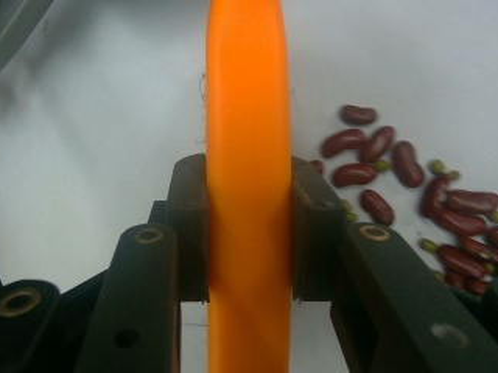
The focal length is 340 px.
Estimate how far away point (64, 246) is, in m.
0.198
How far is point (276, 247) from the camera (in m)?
0.075
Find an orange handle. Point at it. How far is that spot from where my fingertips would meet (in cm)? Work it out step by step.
Where the fingertips would meet: pixel (242, 212), depth ≈ 11.2 cm
Orange handle: pixel (249, 167), depth ≈ 7.2 cm
Ahead = object depth − fingertip depth = 7.2 − 11.2 = -4.0 cm
Right of the fingertips ≈ -0.2 cm
Down from the fingertips ≈ -1.3 cm
Total distance = √(ahead² + right² + down²) = √((-4.0)² + (-0.2)² + (-1.3)²) = 4.2 cm
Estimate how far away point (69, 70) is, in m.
0.202
